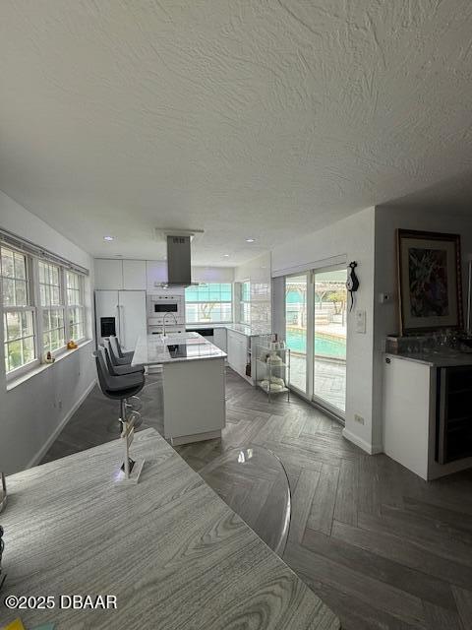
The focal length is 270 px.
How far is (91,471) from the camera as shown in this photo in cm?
118

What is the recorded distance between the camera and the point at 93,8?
0.81 m

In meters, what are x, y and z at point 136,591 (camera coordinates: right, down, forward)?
(-0.26, 0.72, 0.69)

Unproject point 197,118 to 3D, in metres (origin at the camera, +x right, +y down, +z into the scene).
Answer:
(-0.19, -0.97, 1.32)

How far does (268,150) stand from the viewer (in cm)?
160

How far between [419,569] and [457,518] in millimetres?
633

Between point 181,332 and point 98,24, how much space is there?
17.6 ft

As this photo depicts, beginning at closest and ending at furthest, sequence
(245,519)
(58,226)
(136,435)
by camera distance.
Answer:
(245,519) < (136,435) < (58,226)

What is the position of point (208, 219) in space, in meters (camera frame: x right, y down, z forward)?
(-0.30, -1.07, 2.97)

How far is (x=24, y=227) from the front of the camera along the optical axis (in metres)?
2.55

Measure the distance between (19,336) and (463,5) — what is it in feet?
11.7

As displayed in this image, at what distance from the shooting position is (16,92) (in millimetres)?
1140

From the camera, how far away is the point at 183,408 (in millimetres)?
2928

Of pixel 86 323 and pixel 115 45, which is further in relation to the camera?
pixel 86 323

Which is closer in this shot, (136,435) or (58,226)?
(136,435)

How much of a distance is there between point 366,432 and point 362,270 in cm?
168

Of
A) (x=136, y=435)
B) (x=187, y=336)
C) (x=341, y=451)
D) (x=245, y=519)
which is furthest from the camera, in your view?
(x=187, y=336)

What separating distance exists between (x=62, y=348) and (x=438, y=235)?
16.1ft

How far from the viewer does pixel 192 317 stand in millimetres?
6973

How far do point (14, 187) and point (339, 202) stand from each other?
9.00 feet

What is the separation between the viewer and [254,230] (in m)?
3.44

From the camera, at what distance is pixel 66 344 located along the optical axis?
13.0 ft
